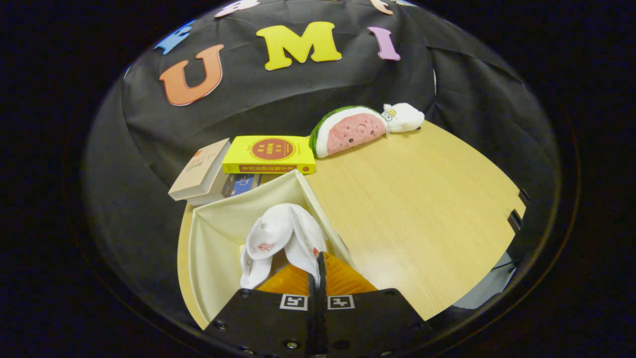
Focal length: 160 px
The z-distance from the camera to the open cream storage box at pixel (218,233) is 23.6 cm.
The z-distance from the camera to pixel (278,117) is 63.2 cm.
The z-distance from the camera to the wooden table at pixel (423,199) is 33.0 cm.
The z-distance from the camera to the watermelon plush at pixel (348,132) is 46.5 cm.
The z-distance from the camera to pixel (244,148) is 42.9 cm.
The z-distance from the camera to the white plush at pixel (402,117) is 51.8 cm.
